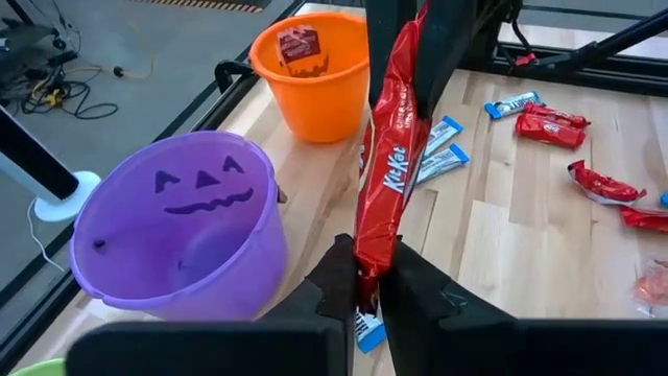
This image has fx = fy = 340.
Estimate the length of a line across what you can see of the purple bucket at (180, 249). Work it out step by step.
Actual size ≈ 17.3 cm
Edges: (75, 226), (281, 226)
Size in pixels = 281 - 75 = 206 px
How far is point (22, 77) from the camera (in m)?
2.306
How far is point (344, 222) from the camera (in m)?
0.421
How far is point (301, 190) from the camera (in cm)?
45.8
